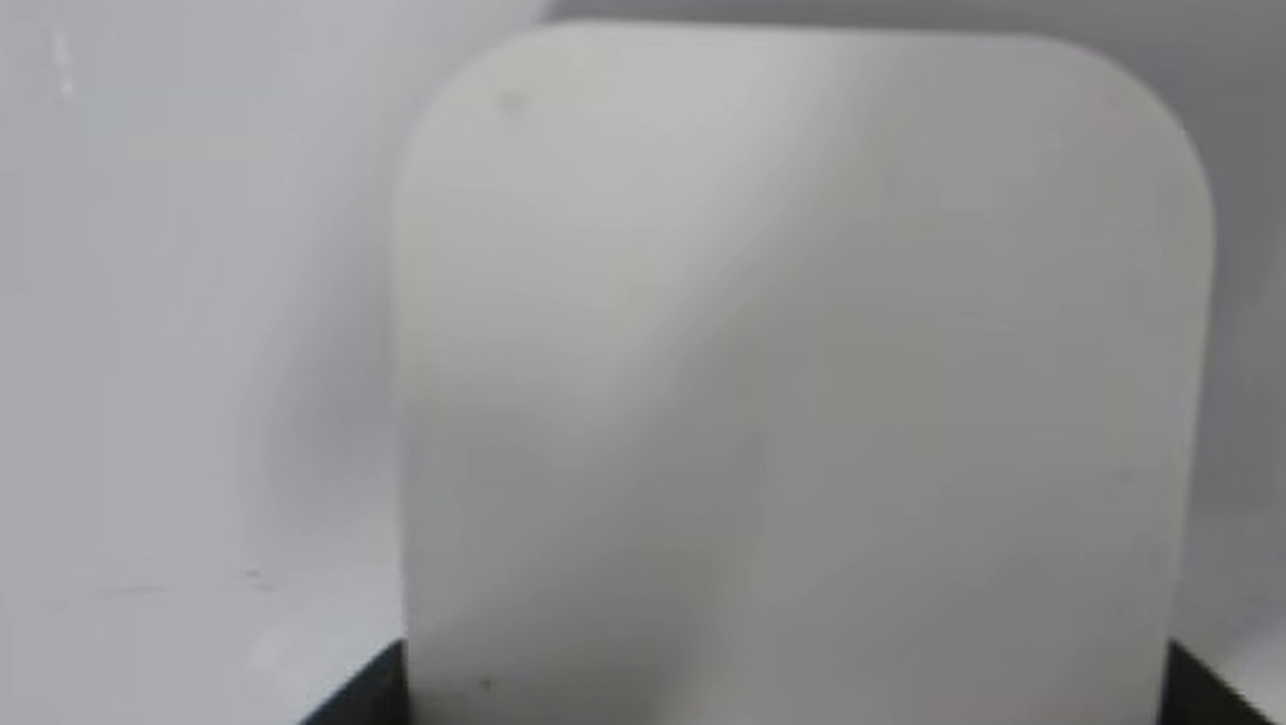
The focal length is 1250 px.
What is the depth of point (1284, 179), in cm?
11.8
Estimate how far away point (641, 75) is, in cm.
9.1
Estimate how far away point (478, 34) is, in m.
0.118
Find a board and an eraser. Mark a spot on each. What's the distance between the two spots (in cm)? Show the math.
Board: pixel (167, 345), depth ≈ 12.9 cm
Eraser: pixel (789, 550), depth ≈ 9.9 cm
Offset across the image ≈ 6.6 cm
Depth offset = 12.9 − 9.9 = 3.0 cm
Total distance = √(offset across the image² + depth offset²) = √(6.6² + 3.0²) = 7.2 cm
